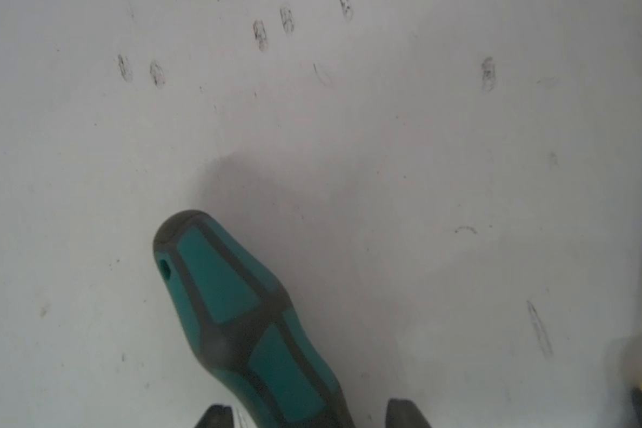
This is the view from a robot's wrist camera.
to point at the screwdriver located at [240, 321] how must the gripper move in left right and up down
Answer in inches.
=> left: 0.6 and up: 0.8
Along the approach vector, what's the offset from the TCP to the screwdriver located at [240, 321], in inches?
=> 0.4
